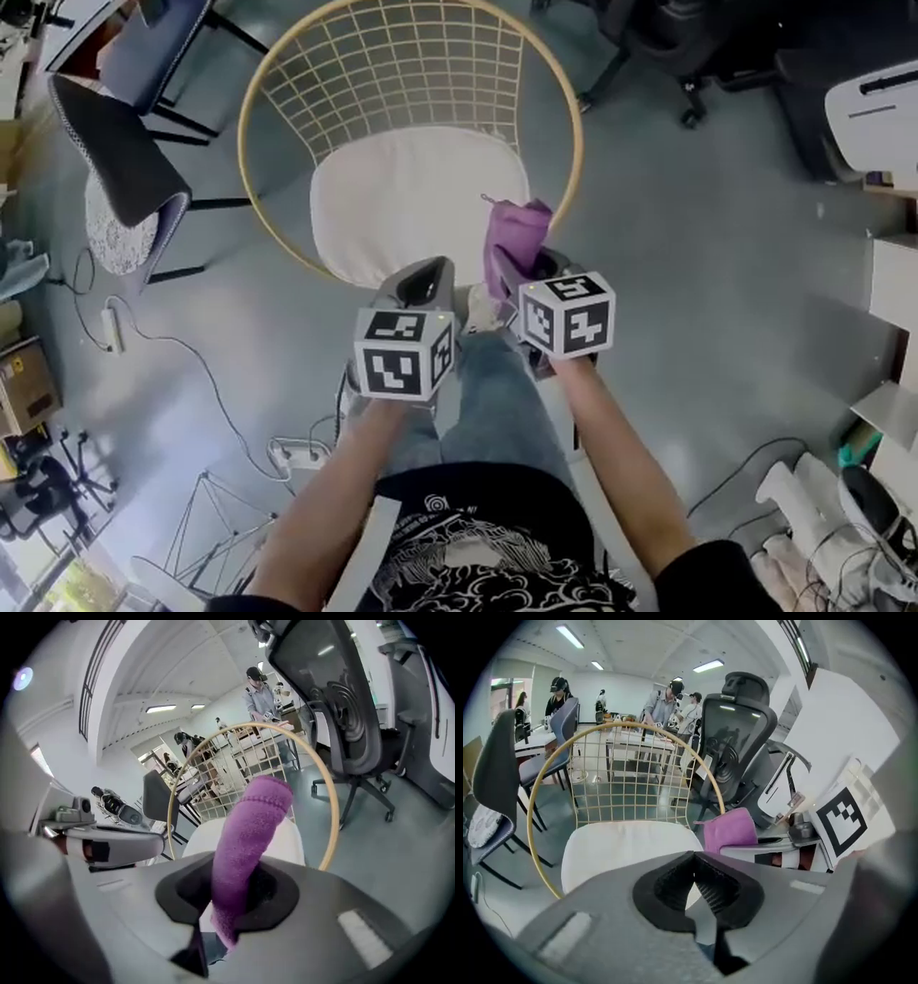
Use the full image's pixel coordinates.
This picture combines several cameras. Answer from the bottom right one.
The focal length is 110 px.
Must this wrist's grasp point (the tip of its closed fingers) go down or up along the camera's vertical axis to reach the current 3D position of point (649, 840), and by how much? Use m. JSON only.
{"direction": "down", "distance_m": 0.076}

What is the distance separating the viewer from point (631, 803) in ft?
3.233

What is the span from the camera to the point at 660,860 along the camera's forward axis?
84 mm

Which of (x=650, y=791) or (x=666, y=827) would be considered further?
(x=650, y=791)

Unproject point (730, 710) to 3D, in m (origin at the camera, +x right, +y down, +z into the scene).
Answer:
(0.202, -0.478, 0.452)

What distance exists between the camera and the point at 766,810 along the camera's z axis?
1216mm

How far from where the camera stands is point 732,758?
1.993ft

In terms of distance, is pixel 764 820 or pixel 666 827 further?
pixel 764 820

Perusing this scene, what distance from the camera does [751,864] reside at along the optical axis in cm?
7.2

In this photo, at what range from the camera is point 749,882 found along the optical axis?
50mm

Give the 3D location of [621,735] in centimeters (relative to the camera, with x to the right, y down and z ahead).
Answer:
(-69.0, -62.5, 83.6)

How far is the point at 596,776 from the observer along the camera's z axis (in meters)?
1.239

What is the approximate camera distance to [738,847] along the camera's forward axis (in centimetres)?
13.0

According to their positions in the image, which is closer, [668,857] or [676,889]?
[676,889]

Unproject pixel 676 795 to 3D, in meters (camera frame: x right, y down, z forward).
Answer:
(-0.198, -0.056, 1.269)

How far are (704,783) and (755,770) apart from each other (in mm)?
915

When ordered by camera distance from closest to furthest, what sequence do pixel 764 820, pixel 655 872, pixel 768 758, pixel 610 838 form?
pixel 655 872 < pixel 610 838 < pixel 768 758 < pixel 764 820

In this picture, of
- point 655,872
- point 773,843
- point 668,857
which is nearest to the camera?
point 655,872

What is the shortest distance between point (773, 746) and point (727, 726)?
909 mm

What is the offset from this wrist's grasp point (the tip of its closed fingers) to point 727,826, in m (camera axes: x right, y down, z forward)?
(0.049, -0.010, 0.056)

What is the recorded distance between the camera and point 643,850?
0.933 ft

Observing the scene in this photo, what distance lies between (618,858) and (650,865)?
0.256 meters

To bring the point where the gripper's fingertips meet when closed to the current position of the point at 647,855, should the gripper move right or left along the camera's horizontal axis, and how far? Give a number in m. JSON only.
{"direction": "left", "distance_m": 0.140}

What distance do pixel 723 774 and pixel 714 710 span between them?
0.415 metres

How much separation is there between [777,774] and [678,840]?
1.323m

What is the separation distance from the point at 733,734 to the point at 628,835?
0.681 meters

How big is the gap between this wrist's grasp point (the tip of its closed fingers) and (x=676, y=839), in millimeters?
253
